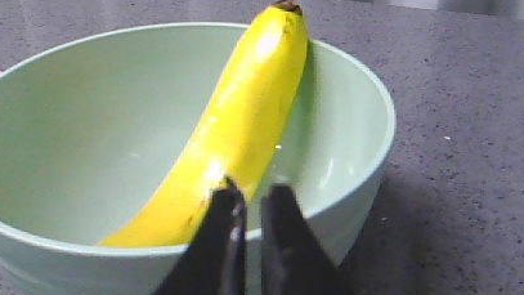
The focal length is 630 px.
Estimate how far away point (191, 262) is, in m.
0.09
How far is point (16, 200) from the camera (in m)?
0.30
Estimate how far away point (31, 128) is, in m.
0.33
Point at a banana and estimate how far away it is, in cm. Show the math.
Pixel: (236, 134)
Opposite edges: (198, 122), (265, 168)
Apparent size = sqrt((265 - 198)^2 + (168 - 122)^2) = 81 px
Physical size ≈ 4.1 cm
Distance from the camera = focal length * physical size / apparent size = 630 * 4.1 / 81 = 31.9 cm
